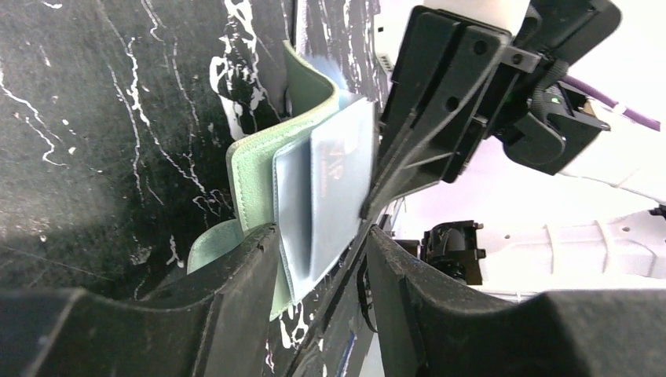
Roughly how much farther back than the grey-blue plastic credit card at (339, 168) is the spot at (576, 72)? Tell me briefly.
About 42.7 cm.
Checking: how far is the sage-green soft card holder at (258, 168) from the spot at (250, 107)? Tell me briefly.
I get 9.7 cm.
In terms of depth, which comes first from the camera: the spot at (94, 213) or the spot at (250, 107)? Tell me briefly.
Closer: the spot at (94, 213)
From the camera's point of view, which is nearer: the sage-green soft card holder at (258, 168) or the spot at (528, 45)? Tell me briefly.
That's the sage-green soft card holder at (258, 168).
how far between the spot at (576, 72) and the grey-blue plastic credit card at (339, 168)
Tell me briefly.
The distance is about 63.5 cm.
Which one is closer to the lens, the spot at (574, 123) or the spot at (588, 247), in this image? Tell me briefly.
The spot at (574, 123) is in front.
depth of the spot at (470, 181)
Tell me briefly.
I'd say 72.0 cm.
